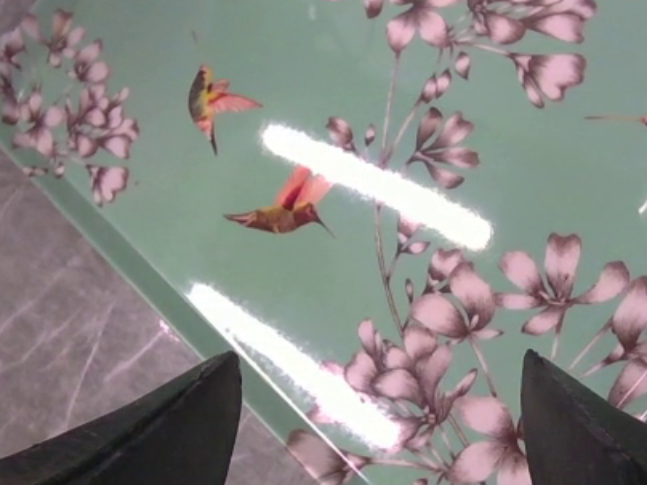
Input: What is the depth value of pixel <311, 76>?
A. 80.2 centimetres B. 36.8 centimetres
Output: B
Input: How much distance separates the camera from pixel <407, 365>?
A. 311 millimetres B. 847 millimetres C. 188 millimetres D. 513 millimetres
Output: A
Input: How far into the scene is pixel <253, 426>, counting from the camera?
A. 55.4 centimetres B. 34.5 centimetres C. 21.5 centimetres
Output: B
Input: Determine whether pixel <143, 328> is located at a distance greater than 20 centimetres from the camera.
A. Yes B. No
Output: A
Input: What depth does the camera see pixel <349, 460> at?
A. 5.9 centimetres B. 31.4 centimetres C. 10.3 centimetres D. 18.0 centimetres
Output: B
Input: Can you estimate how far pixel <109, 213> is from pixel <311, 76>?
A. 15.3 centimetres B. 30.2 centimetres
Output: A
